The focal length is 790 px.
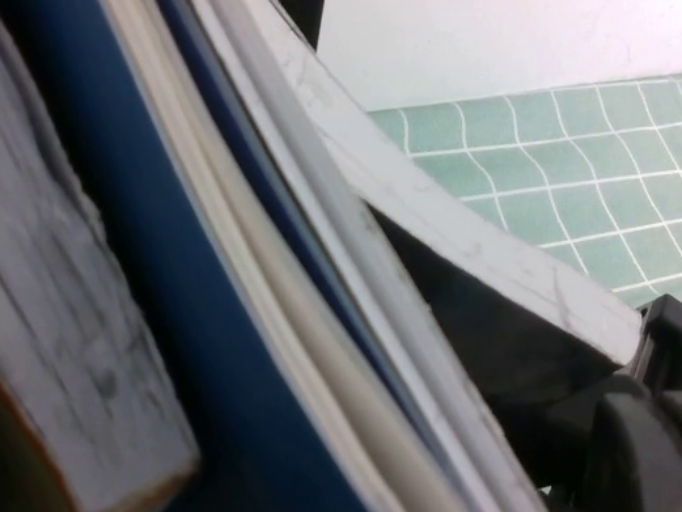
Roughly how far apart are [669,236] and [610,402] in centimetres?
48.0

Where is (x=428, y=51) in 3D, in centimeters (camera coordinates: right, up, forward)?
(5.7, 13.2, 51.5)

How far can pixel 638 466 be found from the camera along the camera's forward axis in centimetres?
9.1

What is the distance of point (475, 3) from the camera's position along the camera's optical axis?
1.620 ft

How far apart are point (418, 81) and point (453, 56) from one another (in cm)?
2.9

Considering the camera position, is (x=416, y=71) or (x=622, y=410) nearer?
(x=622, y=410)

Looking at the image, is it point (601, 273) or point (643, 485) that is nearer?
point (643, 485)

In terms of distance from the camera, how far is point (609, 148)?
56.2cm

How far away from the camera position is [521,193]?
506 millimetres

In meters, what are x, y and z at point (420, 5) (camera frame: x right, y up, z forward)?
(0.047, 0.148, 0.471)

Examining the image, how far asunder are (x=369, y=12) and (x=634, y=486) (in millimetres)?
403

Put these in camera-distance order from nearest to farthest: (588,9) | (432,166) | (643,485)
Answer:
(643,485) → (432,166) → (588,9)

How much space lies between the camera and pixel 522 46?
560 mm

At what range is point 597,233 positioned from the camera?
52.0 centimetres

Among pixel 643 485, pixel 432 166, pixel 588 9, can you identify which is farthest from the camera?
pixel 588 9

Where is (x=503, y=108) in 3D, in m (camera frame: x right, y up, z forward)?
(0.109, 0.099, 0.532)

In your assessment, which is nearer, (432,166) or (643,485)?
(643,485)

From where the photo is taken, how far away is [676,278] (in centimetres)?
53.4

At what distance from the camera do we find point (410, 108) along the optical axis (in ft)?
1.644

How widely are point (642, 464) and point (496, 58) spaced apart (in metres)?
0.500

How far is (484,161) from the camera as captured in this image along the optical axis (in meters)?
0.504

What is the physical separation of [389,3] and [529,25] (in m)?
0.132

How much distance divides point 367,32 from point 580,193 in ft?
0.591
